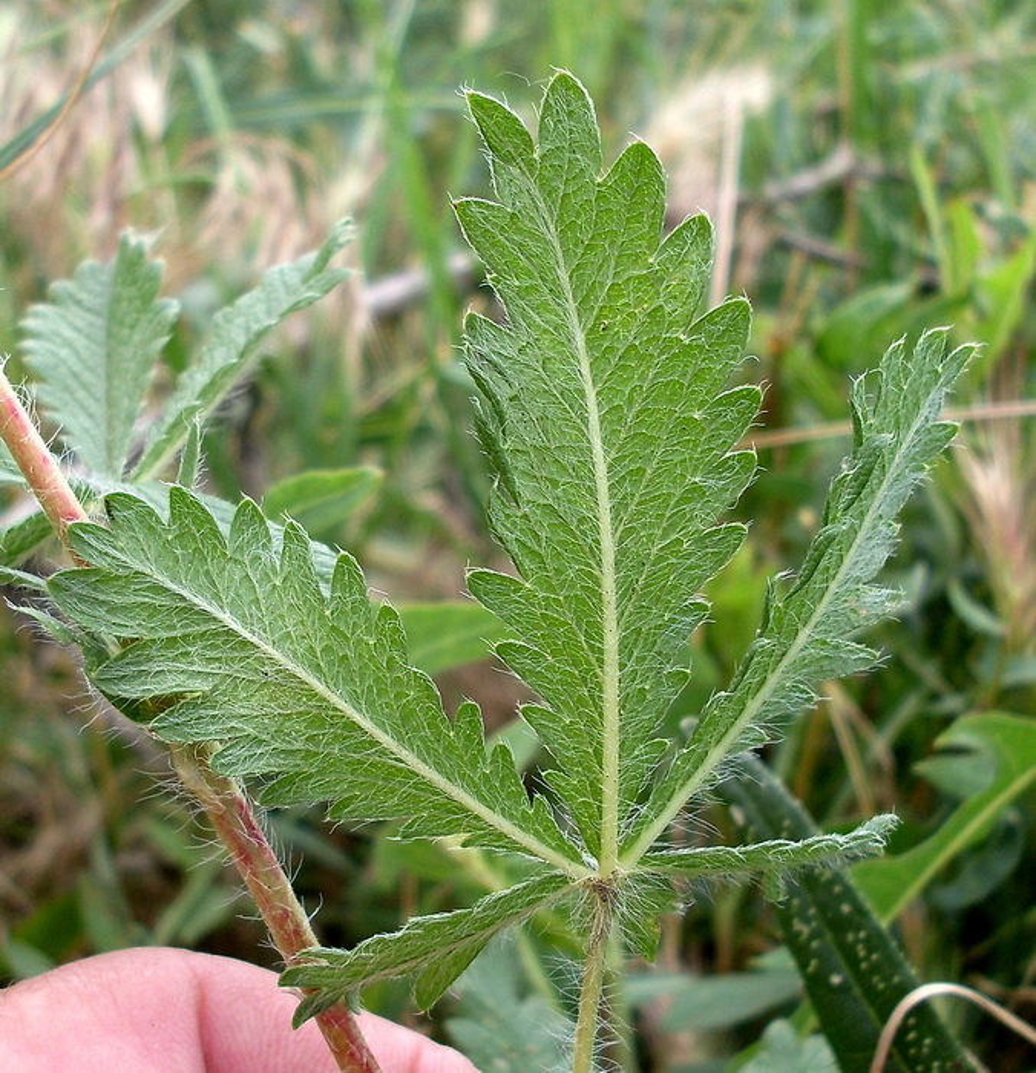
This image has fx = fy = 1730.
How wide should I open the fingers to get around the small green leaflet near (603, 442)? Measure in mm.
Approximately 18 millimetres
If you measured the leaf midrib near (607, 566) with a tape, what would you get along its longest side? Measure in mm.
Approximately 48 millimetres
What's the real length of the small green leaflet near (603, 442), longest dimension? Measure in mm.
Approximately 55 millimetres
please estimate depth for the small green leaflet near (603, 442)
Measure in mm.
Approximately 120 millimetres
